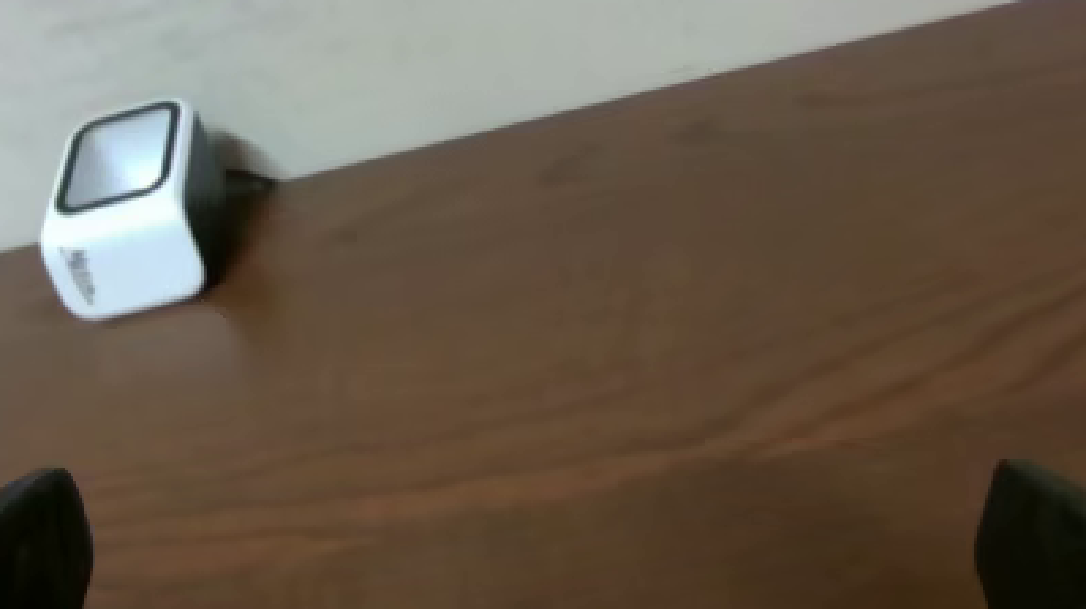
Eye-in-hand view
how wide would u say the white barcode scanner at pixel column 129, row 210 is 10.4 centimetres.
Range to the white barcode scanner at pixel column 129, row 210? 48.3 centimetres.
